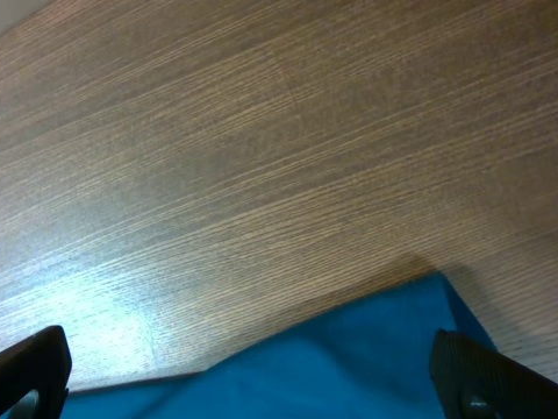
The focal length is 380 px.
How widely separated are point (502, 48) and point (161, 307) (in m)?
0.298

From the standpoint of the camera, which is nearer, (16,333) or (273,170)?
(273,170)

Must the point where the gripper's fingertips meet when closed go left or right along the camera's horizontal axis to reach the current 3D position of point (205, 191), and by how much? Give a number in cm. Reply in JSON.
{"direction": "left", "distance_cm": 5.1}

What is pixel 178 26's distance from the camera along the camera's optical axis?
0.298m

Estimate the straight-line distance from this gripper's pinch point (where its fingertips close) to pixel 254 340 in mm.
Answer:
185

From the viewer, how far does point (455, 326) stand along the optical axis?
231mm

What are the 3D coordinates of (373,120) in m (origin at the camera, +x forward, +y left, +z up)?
(0.264, -0.065, 0.061)

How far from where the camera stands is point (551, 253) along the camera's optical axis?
0.781ft

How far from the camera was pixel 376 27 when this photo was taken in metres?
0.267

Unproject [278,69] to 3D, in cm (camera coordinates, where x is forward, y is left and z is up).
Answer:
(27.9, 0.1, 10.4)

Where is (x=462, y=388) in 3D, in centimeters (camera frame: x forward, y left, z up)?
(8.5, -4.0, -3.9)

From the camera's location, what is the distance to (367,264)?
25.8cm

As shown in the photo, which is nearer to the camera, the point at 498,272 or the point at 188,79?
the point at 498,272

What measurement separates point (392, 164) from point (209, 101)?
143mm

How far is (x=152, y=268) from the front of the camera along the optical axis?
28.8 centimetres

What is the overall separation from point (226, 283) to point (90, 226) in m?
0.126

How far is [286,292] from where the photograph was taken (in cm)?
26.7

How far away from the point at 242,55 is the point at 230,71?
0.015 metres

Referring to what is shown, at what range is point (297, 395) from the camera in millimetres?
252

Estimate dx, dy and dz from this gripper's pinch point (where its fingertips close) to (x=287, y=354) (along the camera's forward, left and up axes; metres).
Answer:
(0.159, -0.011, -0.063)

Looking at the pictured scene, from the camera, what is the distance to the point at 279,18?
0.924ft

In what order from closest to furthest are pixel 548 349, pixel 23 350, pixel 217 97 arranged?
pixel 23 350, pixel 548 349, pixel 217 97

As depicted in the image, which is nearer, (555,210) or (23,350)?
(23,350)

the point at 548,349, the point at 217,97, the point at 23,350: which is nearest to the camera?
the point at 23,350

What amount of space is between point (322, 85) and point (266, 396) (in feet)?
0.722

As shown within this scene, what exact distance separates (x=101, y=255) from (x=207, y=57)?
0.587 feet

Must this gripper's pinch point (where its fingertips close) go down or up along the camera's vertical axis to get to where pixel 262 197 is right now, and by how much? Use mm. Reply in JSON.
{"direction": "up", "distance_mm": 43}
